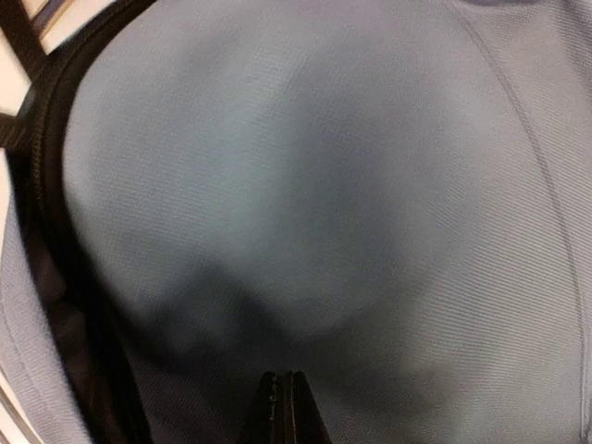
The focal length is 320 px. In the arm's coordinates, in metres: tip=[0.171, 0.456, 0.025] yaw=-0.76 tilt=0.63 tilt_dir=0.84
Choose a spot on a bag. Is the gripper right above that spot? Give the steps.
Bag: pixel (334, 190)
Where the gripper would land: (296, 370)
Gap right in the image ≈ 0.014 m
Gap up in the image ≈ 0.065 m
Image right, in the arm's axes = (cos(yaw), sin(yaw)) = (cos(-0.76), sin(-0.76)) = (0.725, -0.689)
Image up, in the arm's axes = (-sin(yaw), cos(yaw)) = (0.689, 0.725)
Move = gap right · image right + gap up · image up = 0.014 · (0.725, -0.689) + 0.065 · (0.689, 0.725) = (0.055, 0.037) m
Target = tip + move = (0.171, 0.456) + (0.055, 0.037) = (0.226, 0.493) m
Length of the move = √(0.055² + 0.037²) = 0.066 m
Lined up (within 0.02 m)? 0.066 ≥ 0.02, so no
